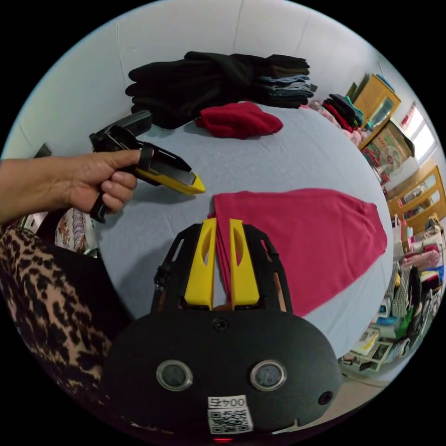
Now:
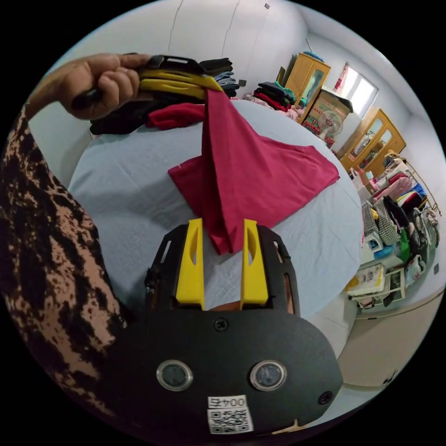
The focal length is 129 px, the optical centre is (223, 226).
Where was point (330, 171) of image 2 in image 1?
[379, 240]
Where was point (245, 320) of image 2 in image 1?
on the gripper
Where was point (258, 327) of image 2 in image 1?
on the gripper
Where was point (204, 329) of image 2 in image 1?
on the gripper
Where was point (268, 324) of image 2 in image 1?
on the gripper
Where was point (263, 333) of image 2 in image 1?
on the gripper
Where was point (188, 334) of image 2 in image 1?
on the gripper
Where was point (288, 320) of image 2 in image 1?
on the gripper
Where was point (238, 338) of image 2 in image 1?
on the gripper
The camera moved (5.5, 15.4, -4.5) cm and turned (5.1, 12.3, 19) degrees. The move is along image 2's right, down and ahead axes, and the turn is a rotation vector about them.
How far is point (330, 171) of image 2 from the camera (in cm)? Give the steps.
Same point in image 1: (379, 240)
Lens distortion: too large to triangulate
Depth ≈ 48.3 cm
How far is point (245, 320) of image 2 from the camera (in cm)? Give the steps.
Same point in image 1: it moves with the camera, so can't triangulate
Depth ≈ 4.6 cm
